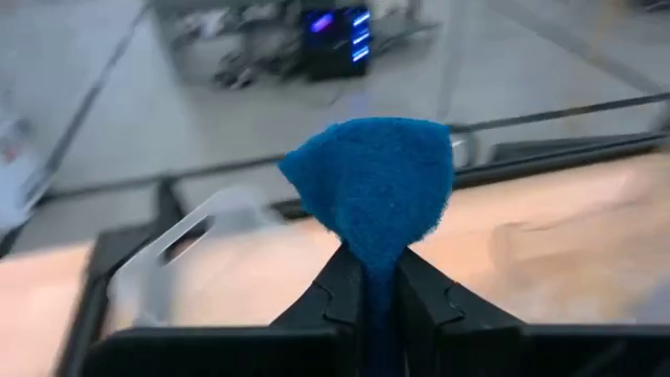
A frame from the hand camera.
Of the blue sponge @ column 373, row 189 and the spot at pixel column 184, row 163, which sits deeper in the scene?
spot at pixel column 184, row 163
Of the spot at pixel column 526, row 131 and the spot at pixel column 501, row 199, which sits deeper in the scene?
spot at pixel column 526, row 131
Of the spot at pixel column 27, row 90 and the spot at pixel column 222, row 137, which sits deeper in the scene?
spot at pixel column 27, row 90
